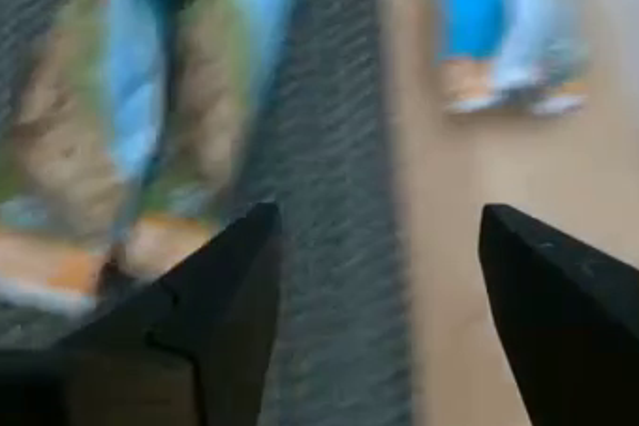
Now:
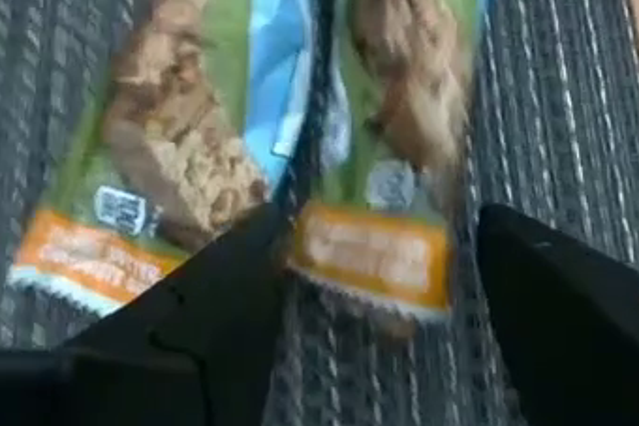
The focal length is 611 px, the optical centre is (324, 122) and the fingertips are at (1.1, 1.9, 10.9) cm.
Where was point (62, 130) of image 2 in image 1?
out of view
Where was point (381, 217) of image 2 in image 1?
[182, 221]
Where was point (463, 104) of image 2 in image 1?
[242, 141]
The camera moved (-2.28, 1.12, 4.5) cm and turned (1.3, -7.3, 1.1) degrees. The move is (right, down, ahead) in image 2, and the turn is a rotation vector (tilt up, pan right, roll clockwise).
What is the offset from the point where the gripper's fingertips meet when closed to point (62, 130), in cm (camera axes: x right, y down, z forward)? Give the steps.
In image 1: out of view, so can't triangulate
Estimated depth ≈ 12.7 cm
Right of the camera = (x - centre x) * depth / focal length = (62 - 324) * 12.7 / 611 = -5.4 cm
Down from the camera = (y - centre y) * depth / focal length = (130 - 122) * 12.7 / 611 = 0.2 cm
From the fingertips = (right, down, depth) - fingertips = (-5.4, 0.2, 12.7) - (1.1, 1.9, 10.9) = (-6.5, -1.7, 1.8) cm
Is that point where the fingertips would close? no
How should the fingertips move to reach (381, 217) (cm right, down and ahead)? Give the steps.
In image 1: (182, 221)
Lens distortion: small
Corrected for the turn = (182, 221) rotated by (-1.3, 7.3, -1.1) degrees = (264, 235)
Shift in x = 264 - 381 = -117 px
Pixels from centre = 264 - 324 = -60 px
Depth = (focal length * move right - pixels from centre * move ahead) / shift = (611 * (-2.28) - (-60) * 4.5) / (-117) = (-1393.08 - (-270)) / (-117) = -1123.08 / (-117) = 9.6 cm
Right of the camera = (x - centre x) * depth / focal length = (381 - 324) * 9.6 / 611 = 0.9 cm
Down from the camera = (y - centre y) * depth / focal length = (217 - 122) * 9.6 / 611 = 1.5 cm
From the fingertips = (right, down, depth) - fingertips = (0.9, 1.5, 9.6) - (1.1, 1.9, 10.9) = (-0.2, -0.4, -1.3) cm
Is that point where the fingertips would close? yes
